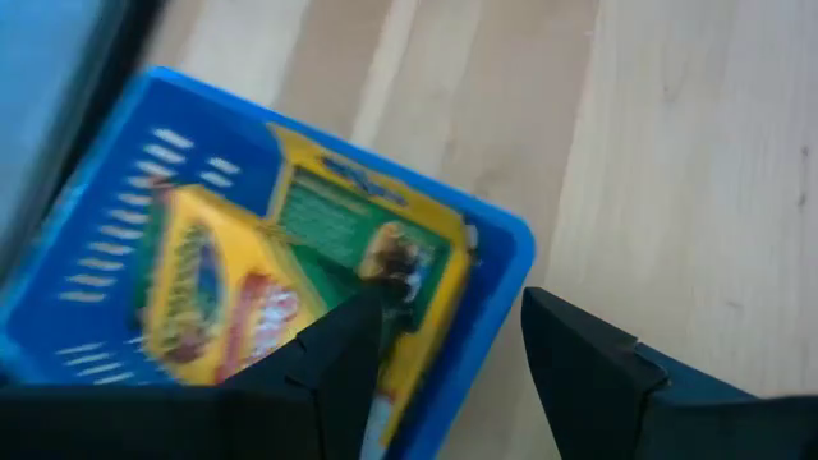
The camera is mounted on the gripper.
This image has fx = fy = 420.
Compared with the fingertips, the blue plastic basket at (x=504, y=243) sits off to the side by 0.013m right.
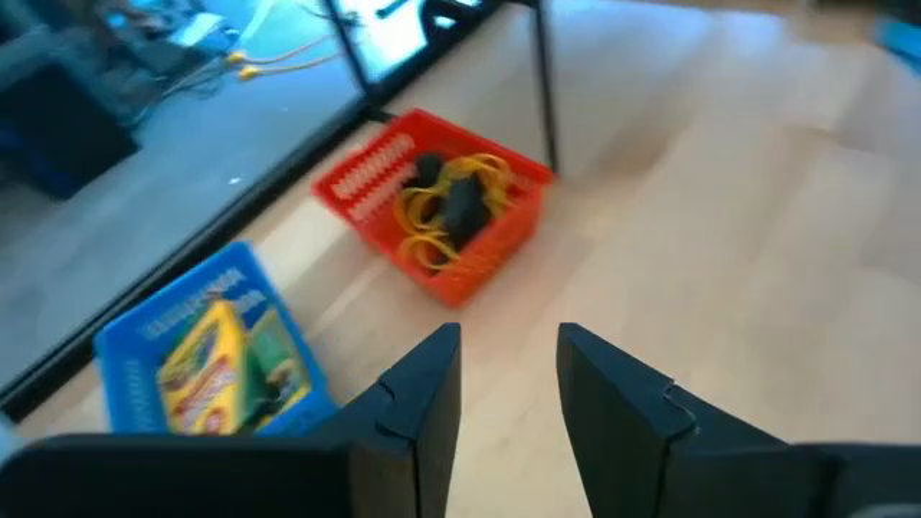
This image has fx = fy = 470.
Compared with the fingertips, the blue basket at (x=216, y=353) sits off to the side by 0.172m left.
